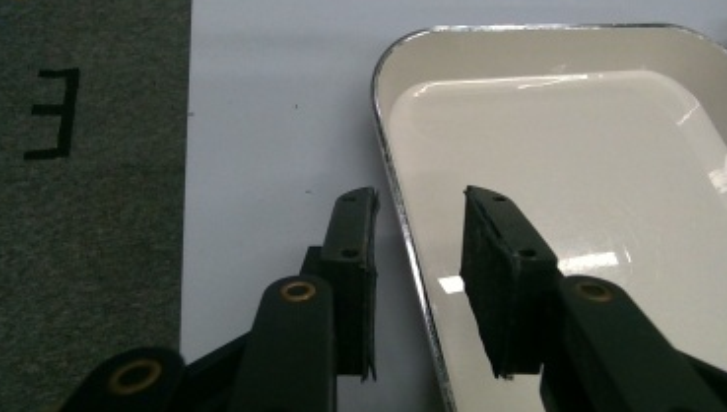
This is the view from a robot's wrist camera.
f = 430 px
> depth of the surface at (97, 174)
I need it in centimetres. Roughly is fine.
76
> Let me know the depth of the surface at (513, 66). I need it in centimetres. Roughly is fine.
16
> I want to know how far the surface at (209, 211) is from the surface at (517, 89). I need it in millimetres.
117
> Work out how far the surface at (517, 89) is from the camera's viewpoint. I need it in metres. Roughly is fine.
0.16
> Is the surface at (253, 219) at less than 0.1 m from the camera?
no
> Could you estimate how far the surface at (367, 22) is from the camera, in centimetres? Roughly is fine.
16
